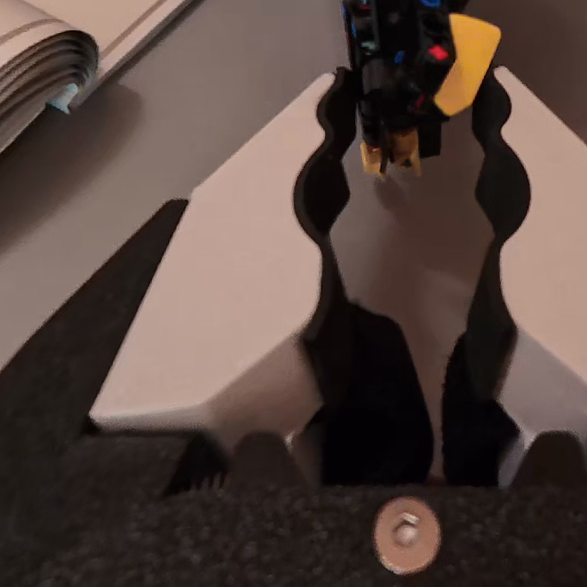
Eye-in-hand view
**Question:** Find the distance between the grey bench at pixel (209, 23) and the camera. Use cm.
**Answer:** The z-distance from the camera to the grey bench at pixel (209, 23) is 21.4 cm.

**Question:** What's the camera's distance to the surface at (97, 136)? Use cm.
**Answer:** The distance from the camera to the surface at (97, 136) comes out to 19.2 cm.

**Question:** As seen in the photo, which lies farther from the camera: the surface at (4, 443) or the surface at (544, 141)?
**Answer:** Ranking the surface at (4, 443) and the surface at (544, 141) by depth, the farther comes out as the surface at (544, 141).

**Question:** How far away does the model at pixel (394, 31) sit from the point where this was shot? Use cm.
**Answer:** In camera coordinates, the model at pixel (394, 31) has a depth of 11.0 cm.

